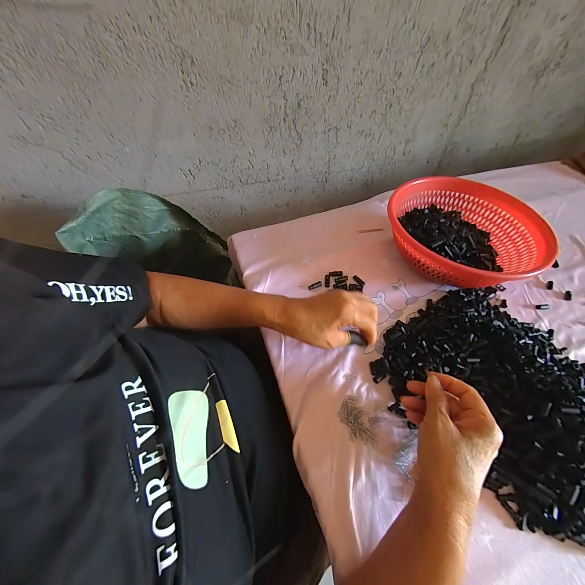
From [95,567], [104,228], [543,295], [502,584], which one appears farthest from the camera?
[104,228]

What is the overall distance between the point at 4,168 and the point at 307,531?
0.88 meters

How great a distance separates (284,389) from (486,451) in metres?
0.22

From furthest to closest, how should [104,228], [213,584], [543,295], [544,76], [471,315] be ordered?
[544,76] > [104,228] > [543,295] > [471,315] > [213,584]

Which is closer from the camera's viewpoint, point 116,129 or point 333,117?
point 116,129

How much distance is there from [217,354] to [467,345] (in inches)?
13.65

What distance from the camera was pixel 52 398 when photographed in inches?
6.23

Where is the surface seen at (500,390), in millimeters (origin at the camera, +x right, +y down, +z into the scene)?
(263, 125, 320)

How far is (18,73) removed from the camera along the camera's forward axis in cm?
44.4

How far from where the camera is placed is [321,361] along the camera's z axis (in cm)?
37.1

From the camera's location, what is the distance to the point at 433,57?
620 millimetres

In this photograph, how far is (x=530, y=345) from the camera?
347mm

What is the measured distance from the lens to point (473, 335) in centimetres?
36.3

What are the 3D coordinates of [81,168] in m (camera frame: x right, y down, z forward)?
(-0.483, -0.284, 0.578)

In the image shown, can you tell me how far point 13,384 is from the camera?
151 mm

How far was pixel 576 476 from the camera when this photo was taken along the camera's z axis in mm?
266

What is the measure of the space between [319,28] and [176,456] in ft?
2.47

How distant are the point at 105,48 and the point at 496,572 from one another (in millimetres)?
917

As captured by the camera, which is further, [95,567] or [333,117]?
[333,117]

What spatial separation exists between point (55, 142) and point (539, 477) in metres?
0.96

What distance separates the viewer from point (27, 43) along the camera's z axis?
419 millimetres

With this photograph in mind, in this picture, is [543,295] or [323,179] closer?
[543,295]

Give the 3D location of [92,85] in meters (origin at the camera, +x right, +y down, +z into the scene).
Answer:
(-0.383, -0.396, 0.483)
